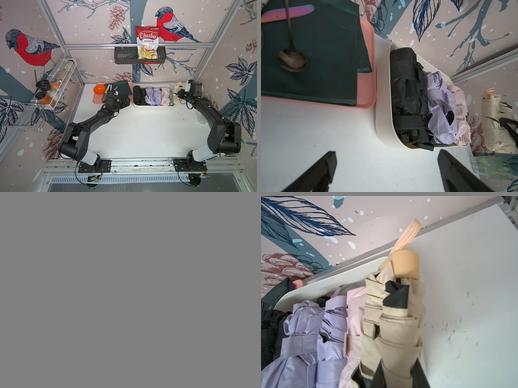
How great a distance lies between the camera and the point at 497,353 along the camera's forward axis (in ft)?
0.670

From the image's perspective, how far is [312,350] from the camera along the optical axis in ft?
0.801

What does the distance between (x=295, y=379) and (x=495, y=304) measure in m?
0.356

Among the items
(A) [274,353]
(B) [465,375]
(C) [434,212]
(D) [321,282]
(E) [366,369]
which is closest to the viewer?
(E) [366,369]

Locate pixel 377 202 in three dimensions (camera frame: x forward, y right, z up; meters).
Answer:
(0.339, -0.030, 0.219)

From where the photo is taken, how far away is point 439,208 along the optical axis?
352 mm

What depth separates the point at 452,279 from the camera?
0.902 ft

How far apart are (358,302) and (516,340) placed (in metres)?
0.260

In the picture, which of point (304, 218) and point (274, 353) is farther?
point (304, 218)

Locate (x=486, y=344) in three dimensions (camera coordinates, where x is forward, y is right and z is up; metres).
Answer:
(0.214, 0.167, -0.083)

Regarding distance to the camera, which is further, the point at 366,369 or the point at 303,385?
the point at 303,385

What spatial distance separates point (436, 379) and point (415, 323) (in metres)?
0.208

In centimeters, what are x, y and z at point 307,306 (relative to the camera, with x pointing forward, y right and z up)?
(26.3, -15.8, -2.6)

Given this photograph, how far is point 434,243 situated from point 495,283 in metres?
0.159

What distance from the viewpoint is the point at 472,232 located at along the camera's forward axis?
293mm

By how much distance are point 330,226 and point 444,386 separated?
45.0cm

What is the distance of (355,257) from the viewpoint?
46.2cm

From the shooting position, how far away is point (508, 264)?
240 millimetres

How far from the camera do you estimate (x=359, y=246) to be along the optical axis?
0.435m

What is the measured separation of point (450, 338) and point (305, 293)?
35.9cm

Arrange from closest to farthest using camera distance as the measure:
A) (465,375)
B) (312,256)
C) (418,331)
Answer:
1. (418,331)
2. (465,375)
3. (312,256)

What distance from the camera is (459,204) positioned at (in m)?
0.344

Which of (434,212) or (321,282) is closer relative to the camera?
(321,282)
